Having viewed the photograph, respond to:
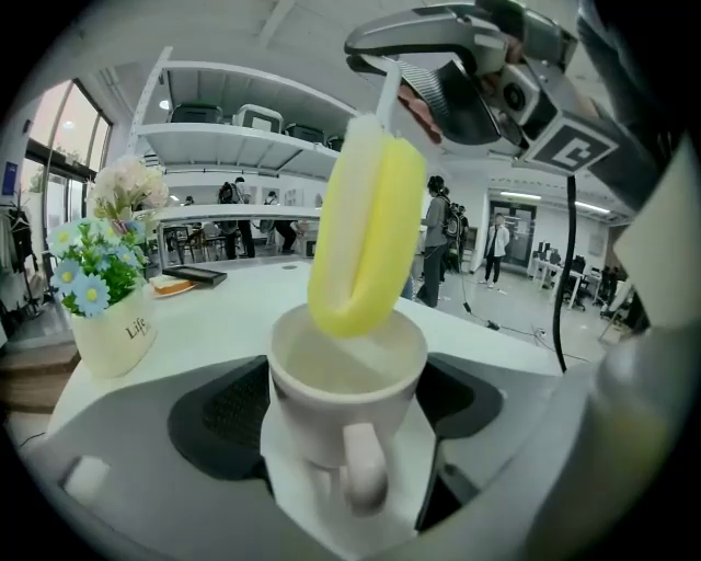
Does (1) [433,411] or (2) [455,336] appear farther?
(2) [455,336]

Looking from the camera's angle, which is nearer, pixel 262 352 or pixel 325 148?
pixel 262 352

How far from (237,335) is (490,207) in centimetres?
569.3

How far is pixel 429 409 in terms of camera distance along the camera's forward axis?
6.9 cm

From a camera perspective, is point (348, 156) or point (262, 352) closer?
point (348, 156)

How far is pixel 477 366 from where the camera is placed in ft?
0.199

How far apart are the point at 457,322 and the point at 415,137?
3616 mm

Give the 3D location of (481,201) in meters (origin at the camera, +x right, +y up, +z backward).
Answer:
(3.739, 2.218, -3.610)

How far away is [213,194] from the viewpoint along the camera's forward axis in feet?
14.752

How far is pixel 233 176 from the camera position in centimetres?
456.8

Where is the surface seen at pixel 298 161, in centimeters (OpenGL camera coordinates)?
(-37.7, 91.9, -109.1)

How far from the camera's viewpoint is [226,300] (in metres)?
0.306

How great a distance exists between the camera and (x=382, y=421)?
61mm

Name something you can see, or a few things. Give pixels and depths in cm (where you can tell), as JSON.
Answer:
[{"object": "white cup", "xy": [330, 399], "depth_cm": 5.4}, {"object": "brush", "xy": [368, 237]}]

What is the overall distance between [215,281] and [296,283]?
21.8 cm

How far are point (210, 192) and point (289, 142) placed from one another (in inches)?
245.43

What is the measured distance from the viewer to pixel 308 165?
1.206 m

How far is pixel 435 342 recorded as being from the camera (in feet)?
0.733
